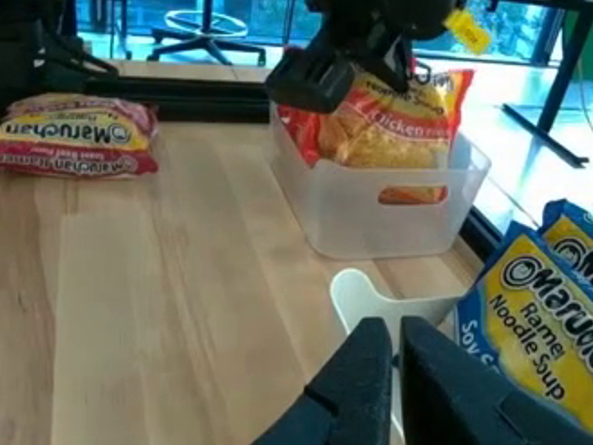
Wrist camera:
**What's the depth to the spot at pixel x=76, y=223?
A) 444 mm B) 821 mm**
A

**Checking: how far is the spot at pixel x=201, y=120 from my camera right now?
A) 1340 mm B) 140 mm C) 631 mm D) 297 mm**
C

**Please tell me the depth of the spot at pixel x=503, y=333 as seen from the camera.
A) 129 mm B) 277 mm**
B

